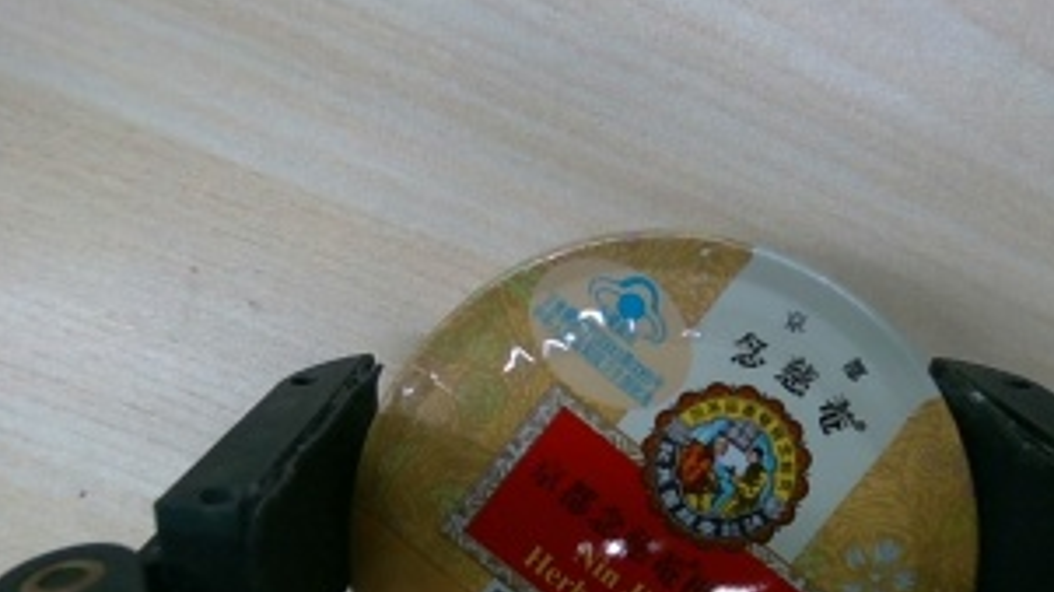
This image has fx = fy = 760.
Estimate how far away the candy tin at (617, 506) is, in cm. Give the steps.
True size ≈ 5.9 cm
Edge pixels: (355, 506), (971, 506)
Size in pixels = 971 - 355 = 616 px
Distance = focal length · true size / size in pixels = 760 · 5.9 / 616 = 7.3 cm
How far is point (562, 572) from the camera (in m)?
0.072
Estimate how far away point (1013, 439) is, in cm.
7.3
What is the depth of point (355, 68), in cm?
10.6
